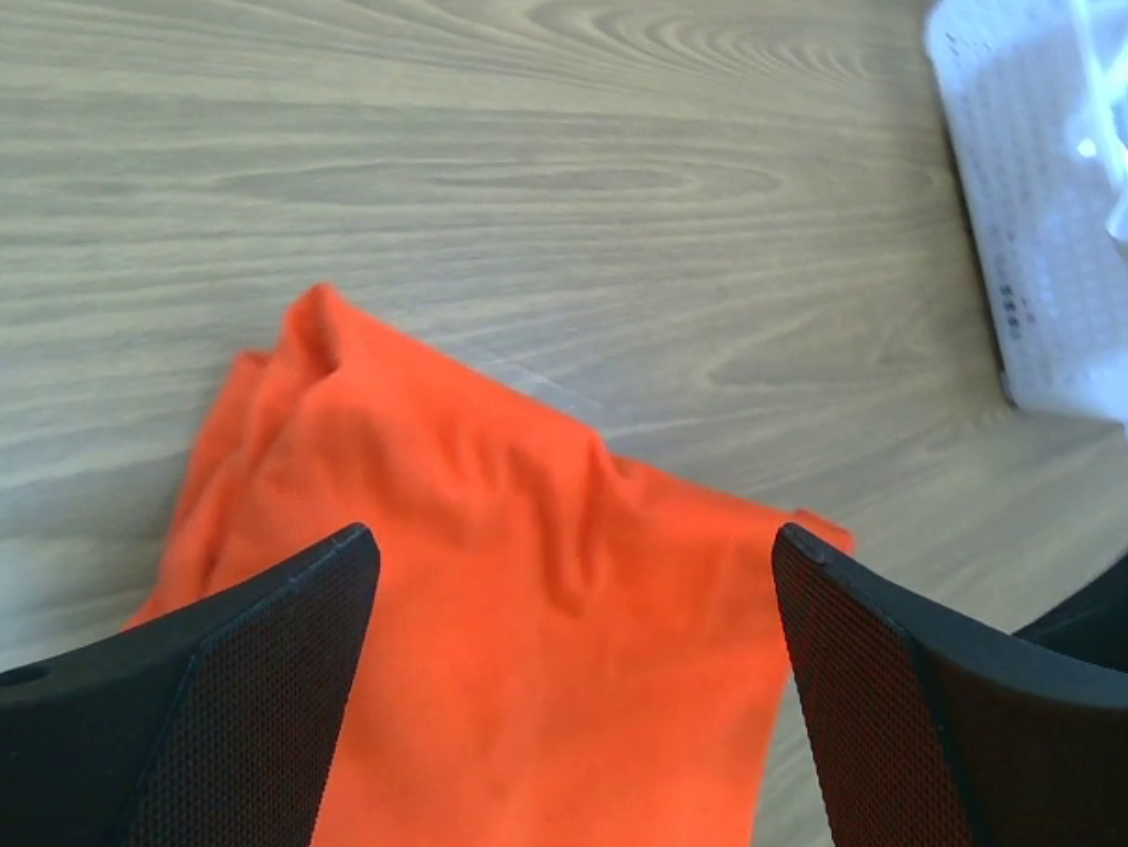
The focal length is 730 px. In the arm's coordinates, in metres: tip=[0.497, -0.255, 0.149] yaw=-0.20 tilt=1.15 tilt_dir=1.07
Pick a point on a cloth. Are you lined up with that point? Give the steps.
Cloth: pixel (573, 672)
Where the gripper would land if lowered vertically: (404, 555)
Error right in the image: about 0.066 m
Error up in the image: about -0.041 m
Image right, in the arm's axes = (cos(yaw), sin(yaw)) = (cos(-0.20), sin(-0.20)) = (0.980, -0.199)
Image up, in the arm's axes = (-sin(yaw), cos(yaw)) = (0.199, 0.980)
Move = error right * image right + error up * image up = 0.066 * (0.980, -0.199) + (-0.041) * (0.199, 0.980) = (0.057, -0.053) m
New position = tip + move = (0.497, -0.255) + (0.057, -0.053) = (0.554, -0.308) m
Length of the move = sqrt(0.057^2 + (-0.053)^2) = 0.078 m
Lined up (within 0.02 m)? 0.078 >= 0.02, so no
